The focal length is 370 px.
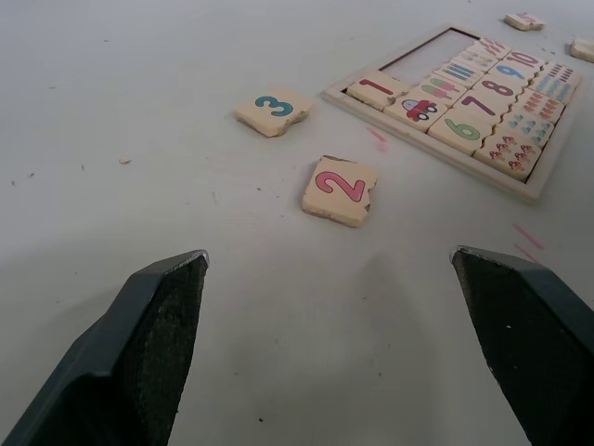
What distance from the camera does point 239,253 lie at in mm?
131

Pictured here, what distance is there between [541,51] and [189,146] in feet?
1.08

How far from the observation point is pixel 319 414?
0.325 ft

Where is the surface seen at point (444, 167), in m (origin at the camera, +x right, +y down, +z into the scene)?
(0.074, -0.027, 0.183)

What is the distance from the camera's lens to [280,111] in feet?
0.62

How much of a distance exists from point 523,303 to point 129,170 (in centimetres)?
14.4

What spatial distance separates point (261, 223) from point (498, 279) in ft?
0.28

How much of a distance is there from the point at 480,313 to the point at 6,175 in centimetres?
17.0

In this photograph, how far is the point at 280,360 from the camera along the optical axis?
0.11 m

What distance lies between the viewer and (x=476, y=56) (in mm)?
277

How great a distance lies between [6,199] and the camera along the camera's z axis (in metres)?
0.13

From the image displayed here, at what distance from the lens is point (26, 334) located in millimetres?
102

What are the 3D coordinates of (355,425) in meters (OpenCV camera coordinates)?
(0.016, 0.055, 0.099)

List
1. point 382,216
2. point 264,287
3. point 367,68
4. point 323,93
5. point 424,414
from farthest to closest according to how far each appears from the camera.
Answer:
point 367,68
point 323,93
point 382,216
point 264,287
point 424,414

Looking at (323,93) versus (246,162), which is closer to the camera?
(246,162)

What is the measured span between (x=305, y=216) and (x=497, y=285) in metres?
0.08

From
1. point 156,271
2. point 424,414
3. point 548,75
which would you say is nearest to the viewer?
point 156,271

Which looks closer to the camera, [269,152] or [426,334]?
[426,334]

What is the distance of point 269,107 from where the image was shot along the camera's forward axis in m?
0.19

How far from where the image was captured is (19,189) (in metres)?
0.14

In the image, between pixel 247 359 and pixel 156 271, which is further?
pixel 247 359

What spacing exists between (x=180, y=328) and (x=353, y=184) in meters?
0.10

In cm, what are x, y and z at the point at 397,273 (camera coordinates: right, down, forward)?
(3.7, 1.9, 13.5)
